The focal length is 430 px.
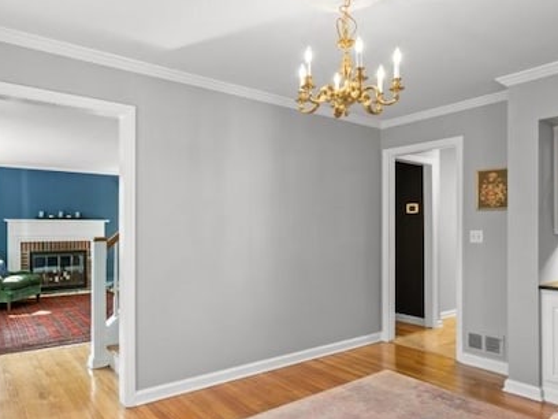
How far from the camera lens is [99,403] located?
10.2 feet

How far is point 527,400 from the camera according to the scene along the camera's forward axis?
3.29m

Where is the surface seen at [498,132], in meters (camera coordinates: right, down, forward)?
(2.00, -0.70, 4.00)

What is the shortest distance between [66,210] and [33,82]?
6616 millimetres

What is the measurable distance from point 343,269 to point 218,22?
112 inches

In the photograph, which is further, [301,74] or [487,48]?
[487,48]

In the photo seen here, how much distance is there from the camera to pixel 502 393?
341 cm

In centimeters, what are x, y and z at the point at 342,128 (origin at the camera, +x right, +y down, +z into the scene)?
(67, -86, 459)

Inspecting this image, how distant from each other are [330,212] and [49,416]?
9.79ft

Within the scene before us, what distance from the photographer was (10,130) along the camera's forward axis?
537 cm

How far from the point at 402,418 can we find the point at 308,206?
6.82 feet

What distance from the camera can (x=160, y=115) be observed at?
3.30 metres

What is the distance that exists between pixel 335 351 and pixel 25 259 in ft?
21.7

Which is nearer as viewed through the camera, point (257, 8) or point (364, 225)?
point (257, 8)

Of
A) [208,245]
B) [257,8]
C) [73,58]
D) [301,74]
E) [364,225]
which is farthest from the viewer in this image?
[364,225]

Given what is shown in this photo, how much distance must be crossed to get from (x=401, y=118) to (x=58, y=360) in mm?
4328

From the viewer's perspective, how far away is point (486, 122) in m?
4.09

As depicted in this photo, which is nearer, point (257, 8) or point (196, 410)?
point (257, 8)

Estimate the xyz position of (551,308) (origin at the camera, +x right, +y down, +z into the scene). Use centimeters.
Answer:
(207, 76, 329)

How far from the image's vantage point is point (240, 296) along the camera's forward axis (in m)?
3.73

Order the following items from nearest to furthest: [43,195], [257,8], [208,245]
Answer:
[257,8]
[208,245]
[43,195]

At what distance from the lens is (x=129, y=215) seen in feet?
10.2

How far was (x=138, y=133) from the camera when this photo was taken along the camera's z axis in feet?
10.4
